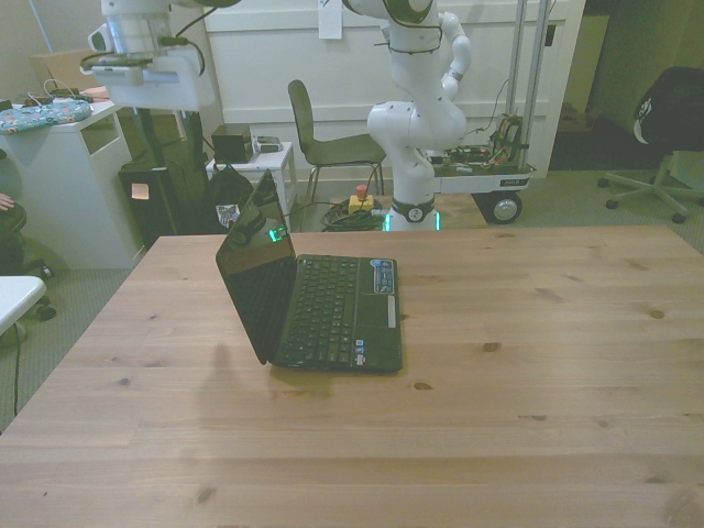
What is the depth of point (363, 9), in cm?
85.8
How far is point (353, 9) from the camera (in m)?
0.889
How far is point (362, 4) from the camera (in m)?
0.848
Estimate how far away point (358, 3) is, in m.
0.856
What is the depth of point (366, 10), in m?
0.853
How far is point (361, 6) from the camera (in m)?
0.853
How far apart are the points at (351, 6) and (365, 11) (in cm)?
4.3
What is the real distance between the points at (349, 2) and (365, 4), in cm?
5.5
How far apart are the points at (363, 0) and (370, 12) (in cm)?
2.6
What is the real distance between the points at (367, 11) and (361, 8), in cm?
1.7
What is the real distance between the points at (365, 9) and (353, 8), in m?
0.045
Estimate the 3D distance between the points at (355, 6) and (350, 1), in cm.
1.6
